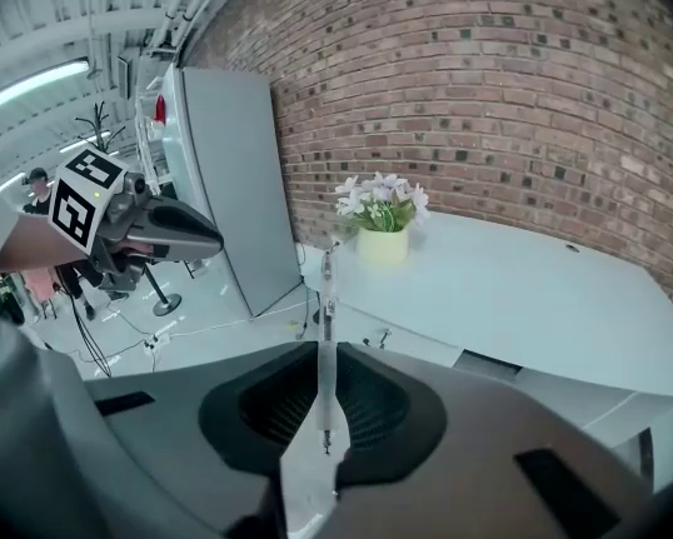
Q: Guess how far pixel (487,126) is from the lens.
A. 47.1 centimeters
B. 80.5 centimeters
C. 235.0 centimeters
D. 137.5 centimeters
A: A. 47.1 centimeters
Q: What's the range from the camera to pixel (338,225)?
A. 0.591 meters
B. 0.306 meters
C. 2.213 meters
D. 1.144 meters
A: D. 1.144 meters
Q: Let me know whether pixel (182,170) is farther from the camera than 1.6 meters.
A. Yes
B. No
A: B. No
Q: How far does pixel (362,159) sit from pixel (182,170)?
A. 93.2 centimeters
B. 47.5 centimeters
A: A. 93.2 centimeters
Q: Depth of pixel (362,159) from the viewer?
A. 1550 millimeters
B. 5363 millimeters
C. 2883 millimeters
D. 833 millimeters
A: D. 833 millimeters
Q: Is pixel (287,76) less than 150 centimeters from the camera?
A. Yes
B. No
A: A. Yes
